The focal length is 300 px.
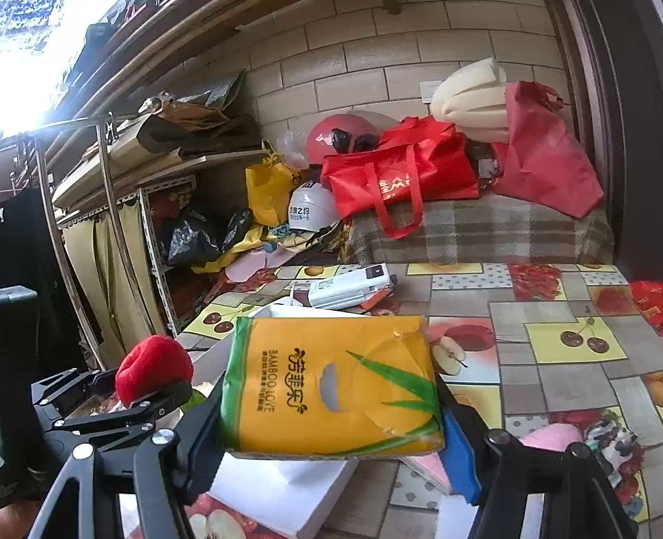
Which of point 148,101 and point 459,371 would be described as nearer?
point 459,371

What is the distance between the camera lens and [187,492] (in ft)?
0.188

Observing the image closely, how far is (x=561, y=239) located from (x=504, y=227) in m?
0.152

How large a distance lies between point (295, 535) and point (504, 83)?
937 mm

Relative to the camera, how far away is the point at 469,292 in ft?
1.672

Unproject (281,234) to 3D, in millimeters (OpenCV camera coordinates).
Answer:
(-171, -120, 1039)

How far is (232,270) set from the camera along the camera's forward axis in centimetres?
106.6

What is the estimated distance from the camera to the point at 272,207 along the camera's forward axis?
3.317 feet

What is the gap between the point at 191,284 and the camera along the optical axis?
120.5 cm

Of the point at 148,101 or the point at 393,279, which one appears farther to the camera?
the point at 148,101

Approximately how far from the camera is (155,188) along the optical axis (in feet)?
3.310

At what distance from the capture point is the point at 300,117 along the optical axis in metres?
1.097

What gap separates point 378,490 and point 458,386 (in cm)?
16.2

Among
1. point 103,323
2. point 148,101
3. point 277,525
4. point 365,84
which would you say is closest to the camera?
point 277,525

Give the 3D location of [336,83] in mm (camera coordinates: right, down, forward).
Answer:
(18, -706, 1001)

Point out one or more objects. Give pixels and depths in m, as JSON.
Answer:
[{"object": "table", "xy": [556, 347], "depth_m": 0.332}, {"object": "yellow tissue pack", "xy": [333, 387], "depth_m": 0.096}]

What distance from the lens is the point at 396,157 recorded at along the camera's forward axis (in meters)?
0.736

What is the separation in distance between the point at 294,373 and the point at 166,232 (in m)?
1.165
